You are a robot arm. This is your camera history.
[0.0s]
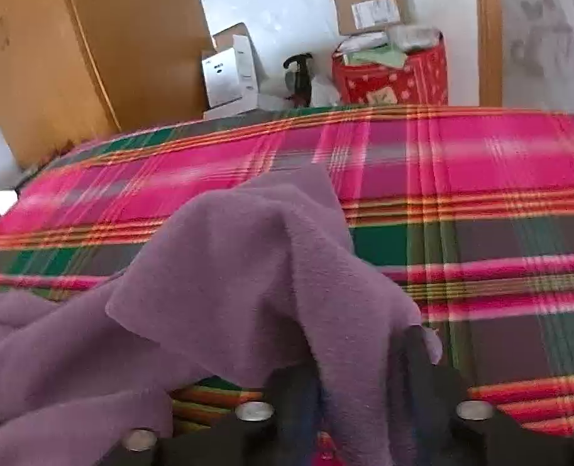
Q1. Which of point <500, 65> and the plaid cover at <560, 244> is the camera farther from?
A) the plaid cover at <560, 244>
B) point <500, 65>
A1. B) point <500, 65>

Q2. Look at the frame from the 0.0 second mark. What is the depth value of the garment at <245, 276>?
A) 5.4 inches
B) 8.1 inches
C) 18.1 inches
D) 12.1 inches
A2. A) 5.4 inches

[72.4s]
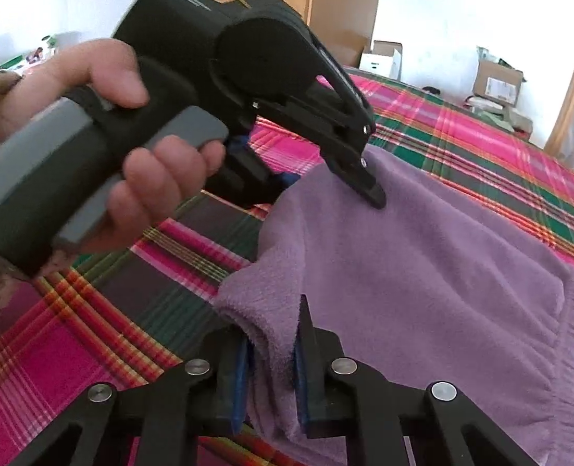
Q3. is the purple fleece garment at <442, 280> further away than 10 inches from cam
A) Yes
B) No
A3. B) No

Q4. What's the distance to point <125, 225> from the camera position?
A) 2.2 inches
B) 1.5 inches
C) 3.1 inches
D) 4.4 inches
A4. D) 4.4 inches

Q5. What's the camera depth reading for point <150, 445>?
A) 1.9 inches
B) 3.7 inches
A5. A) 1.9 inches

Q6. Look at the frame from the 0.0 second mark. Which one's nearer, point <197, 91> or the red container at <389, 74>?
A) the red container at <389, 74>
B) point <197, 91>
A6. A) the red container at <389, 74>

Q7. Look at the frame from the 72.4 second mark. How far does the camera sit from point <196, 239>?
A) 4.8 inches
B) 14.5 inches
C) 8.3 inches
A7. C) 8.3 inches

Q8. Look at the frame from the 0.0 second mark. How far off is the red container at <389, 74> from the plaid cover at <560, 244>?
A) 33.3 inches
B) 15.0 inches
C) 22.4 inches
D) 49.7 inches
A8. A) 33.3 inches

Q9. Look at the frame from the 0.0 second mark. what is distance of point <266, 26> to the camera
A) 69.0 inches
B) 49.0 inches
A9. B) 49.0 inches

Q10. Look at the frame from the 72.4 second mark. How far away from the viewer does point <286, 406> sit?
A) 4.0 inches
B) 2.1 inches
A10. A) 4.0 inches

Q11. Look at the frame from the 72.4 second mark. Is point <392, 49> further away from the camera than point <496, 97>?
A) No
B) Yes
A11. B) Yes

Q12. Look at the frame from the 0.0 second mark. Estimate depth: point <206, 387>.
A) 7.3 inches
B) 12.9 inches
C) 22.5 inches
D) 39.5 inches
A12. A) 7.3 inches

